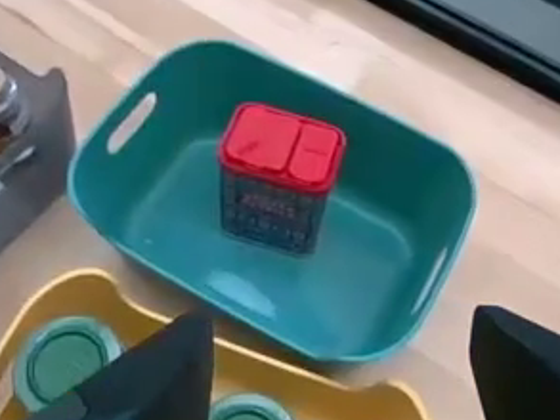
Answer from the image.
[request] After a vertical flip (top swapped with bottom), which half of the image would the green-lidded jar seen at (x=73, y=346) be in, left or right?
[reply] Left.
[request] With y measured upward from the image's bottom edge, which of the lid seen at (x=281, y=147) or the green-lidded jar seen at (x=73, y=346) comes first when sorting by y descending?
[reply] The lid.
[request] To help a person at the camera spot the lid seen at (x=281, y=147), should I tell them it's right or left of the green-lidded jar seen at (x=73, y=346)?
[reply] Right.
